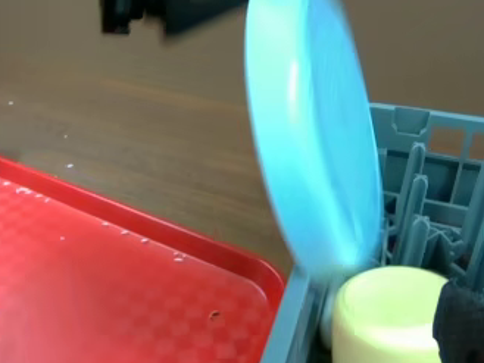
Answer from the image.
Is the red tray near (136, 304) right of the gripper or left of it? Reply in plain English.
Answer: The lateral correction needed for the red tray near (136, 304) is to the left.
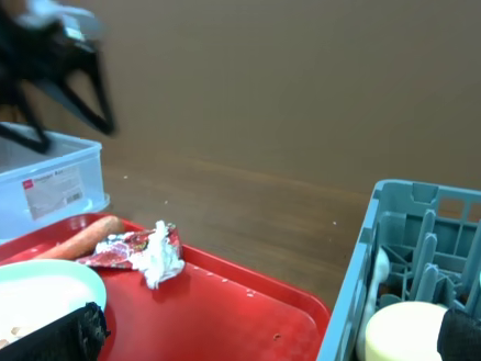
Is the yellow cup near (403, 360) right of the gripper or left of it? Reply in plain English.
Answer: The lateral correction needed for the yellow cup near (403, 360) is to the right.
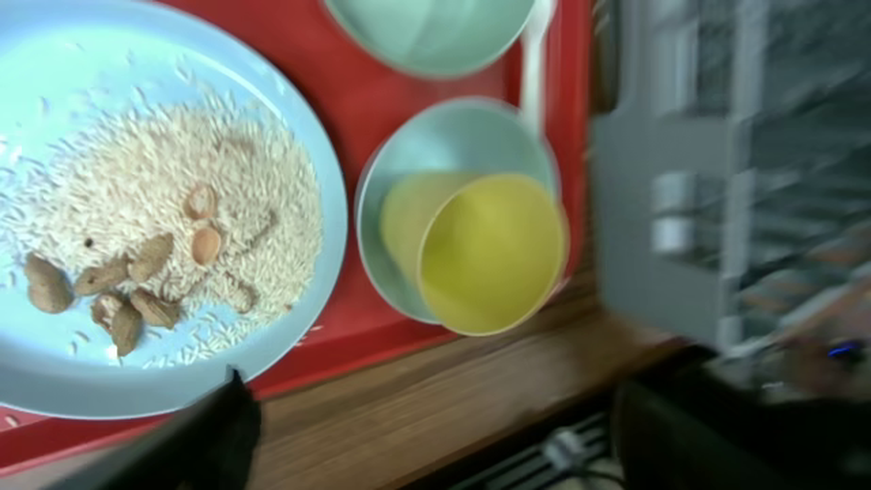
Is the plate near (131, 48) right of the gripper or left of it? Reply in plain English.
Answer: The lateral correction needed for the plate near (131, 48) is to the left.
